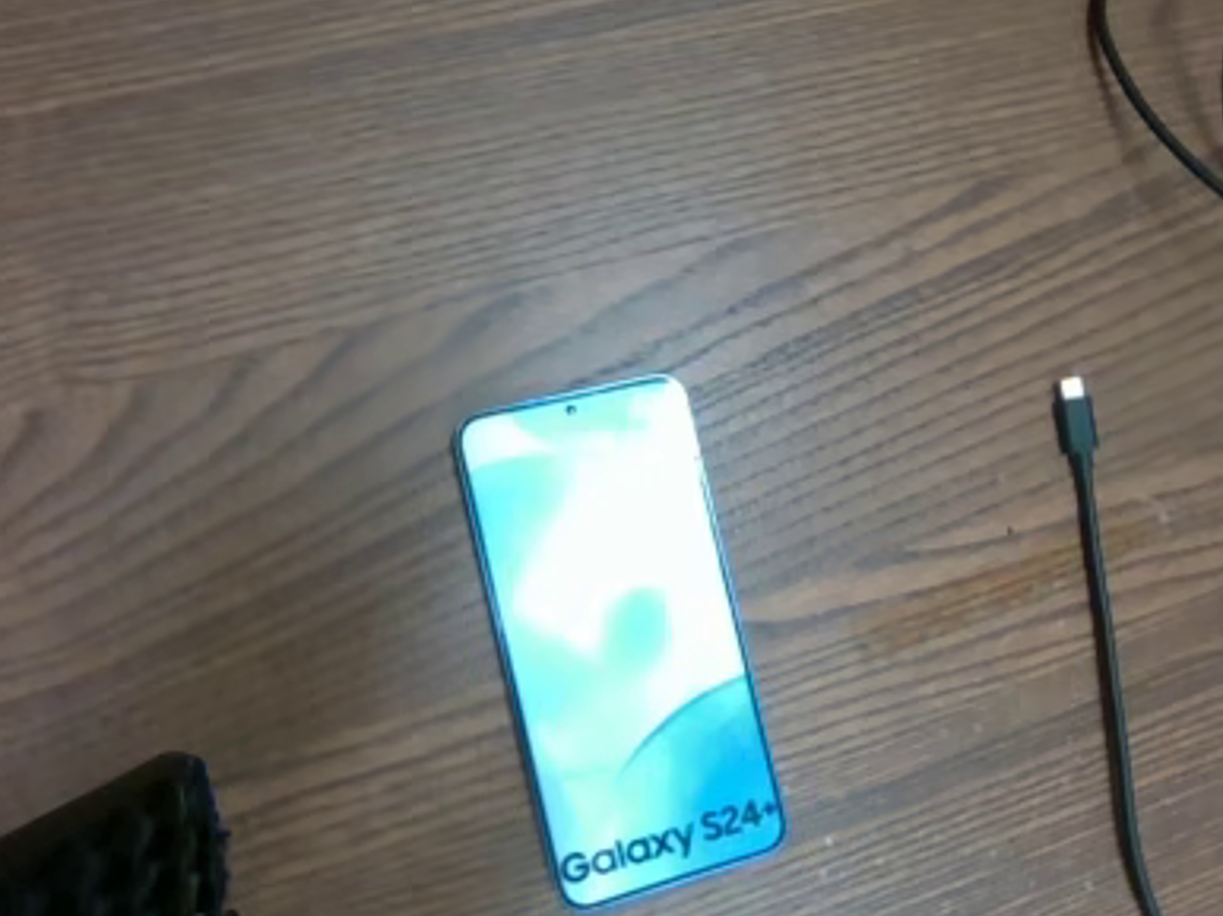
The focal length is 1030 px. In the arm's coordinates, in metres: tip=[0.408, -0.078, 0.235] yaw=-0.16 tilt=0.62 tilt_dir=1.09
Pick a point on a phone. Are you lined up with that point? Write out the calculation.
Phone: pixel (578, 461)
Going straight down, the gripper lands at: (544, 647)
Gap right in the picture: about 0.009 m
Gap up in the picture: about 0.058 m
Picture right, in the arm's axes = (cos(yaw), sin(yaw)) = (cos(-0.16), sin(-0.16)) = (0.987, -0.159)
Picture up, in the arm's axes = (-sin(yaw), cos(yaw)) = (0.159, 0.987)
Move = gap right * picture right + gap up * picture up = 0.009 * (0.987, -0.159) + 0.058 * (0.159, 0.987) = (0.018, 0.056) m
Goal = tip + move = (0.408, -0.078) + (0.018, 0.056) = (0.426, -0.022) m
Length of the move = sqrt(0.018^2 + 0.056^2) = 0.059 m
Lined up (within 0.02 m)? 0.059 >= 0.02, so no
